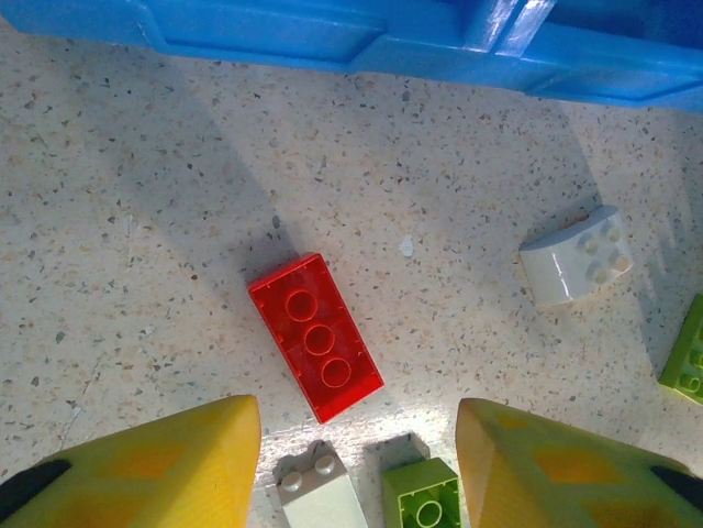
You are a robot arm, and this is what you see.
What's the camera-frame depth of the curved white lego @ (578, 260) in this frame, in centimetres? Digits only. 21.2
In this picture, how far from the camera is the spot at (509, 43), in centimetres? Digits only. 14.8
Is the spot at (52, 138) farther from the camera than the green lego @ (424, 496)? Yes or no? no
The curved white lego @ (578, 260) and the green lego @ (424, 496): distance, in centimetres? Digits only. 13.6
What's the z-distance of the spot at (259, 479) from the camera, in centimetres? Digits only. 19.2
